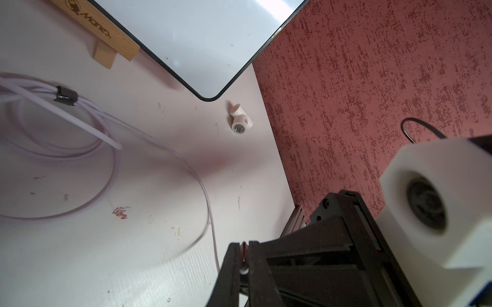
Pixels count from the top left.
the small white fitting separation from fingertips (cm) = 35.3
